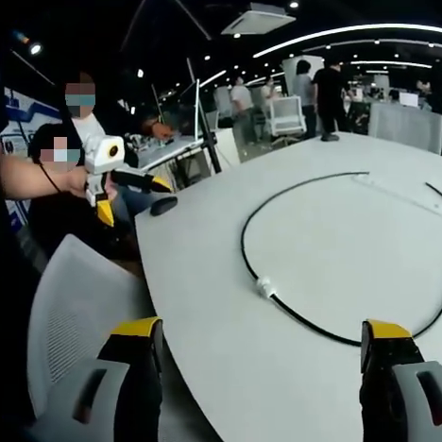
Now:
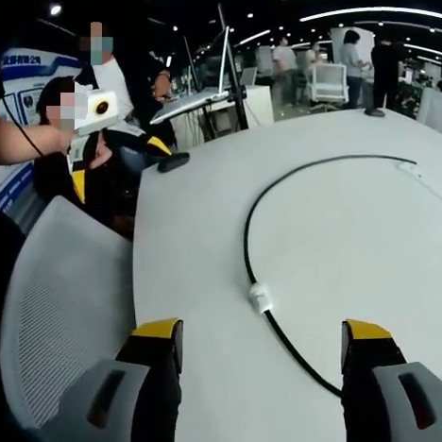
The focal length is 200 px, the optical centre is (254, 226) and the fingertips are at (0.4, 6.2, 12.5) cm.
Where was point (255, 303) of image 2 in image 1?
[262, 292]
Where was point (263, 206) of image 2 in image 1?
[251, 227]
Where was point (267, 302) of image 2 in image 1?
[271, 288]
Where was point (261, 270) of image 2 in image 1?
[260, 270]
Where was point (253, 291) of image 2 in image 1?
[258, 283]
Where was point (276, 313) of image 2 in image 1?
[279, 295]
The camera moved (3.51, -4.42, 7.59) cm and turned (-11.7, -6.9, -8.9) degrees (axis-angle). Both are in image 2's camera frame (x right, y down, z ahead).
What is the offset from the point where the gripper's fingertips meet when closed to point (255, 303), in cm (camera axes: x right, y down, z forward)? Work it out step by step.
In image 1: (262, 292)
Lens distortion: small
Corrected for the turn = (262, 292) rotated by (11.7, 6.9, 8.9) degrees = (279, 252)
Parallax in y = 252 - 303 = -51 px
Pixels from centre = 252 - 226 = 26 px
Depth = (focal length * move down - pixels from centre * move ahead) / parallax = (200 * (-4.42) - 26 * 7.59) / (-51) = (-884 - 197.34) / (-51) = -1081.34 / (-51) = 21.2 cm
Right of the camera ~ 0.1 cm
Down from the camera ~ 8.6 cm
Offset = (right, down, depth) - fingertips = (0.1, 8.6, 21.2) - (0.4, 6.2, 12.5) = (-0.3, 2.4, 8.7) cm
Is that point where the fingertips would close? no
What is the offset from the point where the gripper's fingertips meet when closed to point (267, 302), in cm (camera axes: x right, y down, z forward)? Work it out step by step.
In image 1: (271, 288)
Lens distortion: small
Corrected for the turn = (271, 288) rotated by (11.7, 6.9, 8.9) degrees = (288, 250)
Parallax in y = 250 - 302 = -52 px
Pixels from centre = 250 - 226 = 24 px
Depth = (focal length * move down - pixels from centre * move ahead) / parallax = (200 * (-4.42) - 24 * 7.59) / (-52) = (-884 - 182.16) / (-52) = -1066.16 / (-52) = 20.5 cm
Right of the camera ~ 1.4 cm
Down from the camera ~ 8.3 cm
Offset = (right, down, depth) - fingertips = (1.4, 8.3, 20.5) - (0.4, 6.2, 12.5) = (1.0, 2.1, 8.0) cm
Is that point where the fingertips would close? no
